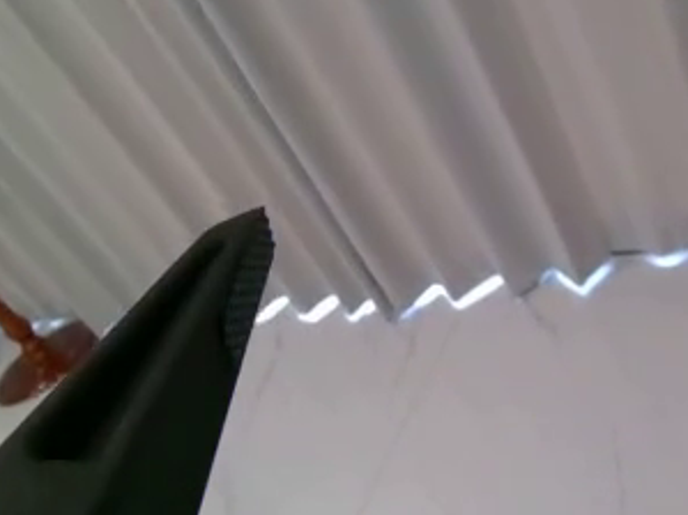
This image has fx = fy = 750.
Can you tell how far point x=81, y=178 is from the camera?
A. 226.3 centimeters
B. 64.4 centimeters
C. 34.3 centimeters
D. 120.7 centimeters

A.

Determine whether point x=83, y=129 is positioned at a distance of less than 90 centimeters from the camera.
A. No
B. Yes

A.

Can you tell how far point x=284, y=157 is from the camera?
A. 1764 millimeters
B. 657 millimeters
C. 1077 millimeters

A.

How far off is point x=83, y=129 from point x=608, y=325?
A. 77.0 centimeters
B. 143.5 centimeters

B.

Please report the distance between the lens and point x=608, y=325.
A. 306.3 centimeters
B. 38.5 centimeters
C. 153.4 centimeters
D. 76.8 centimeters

C.

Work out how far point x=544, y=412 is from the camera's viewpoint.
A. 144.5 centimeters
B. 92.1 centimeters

A.

